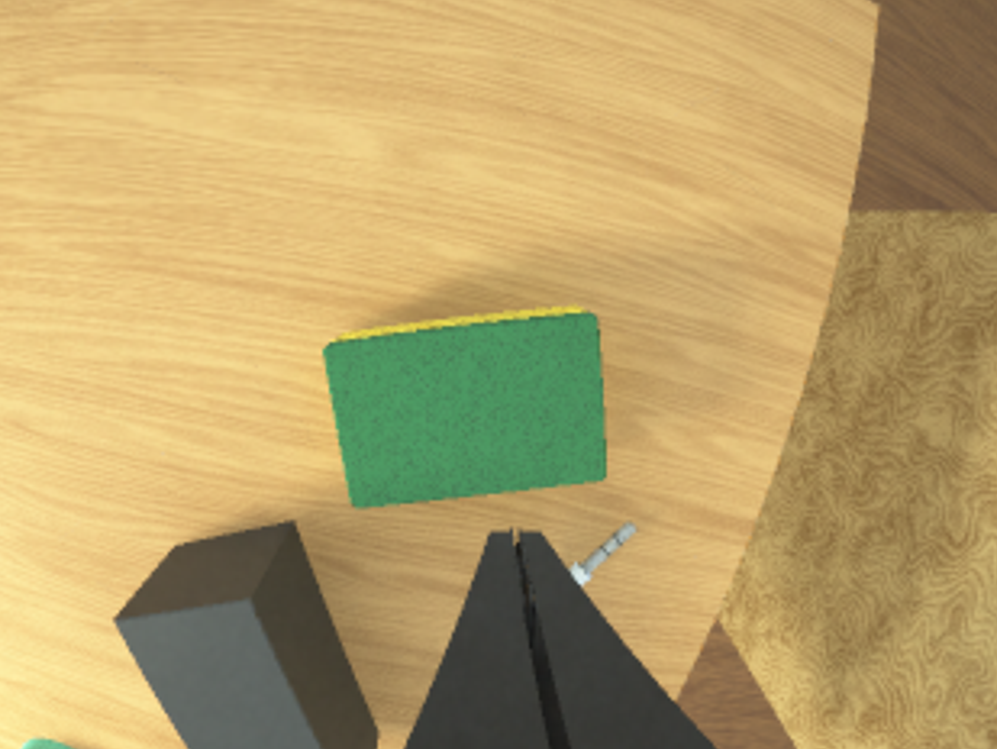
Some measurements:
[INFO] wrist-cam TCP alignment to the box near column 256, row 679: Left: 8.9 cm; down: 9.0 cm
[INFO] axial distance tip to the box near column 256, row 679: 6.8 cm
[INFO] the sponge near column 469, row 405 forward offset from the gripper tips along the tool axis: 10.4 cm
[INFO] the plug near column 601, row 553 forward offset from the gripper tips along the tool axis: 12.9 cm
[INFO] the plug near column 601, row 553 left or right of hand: Right
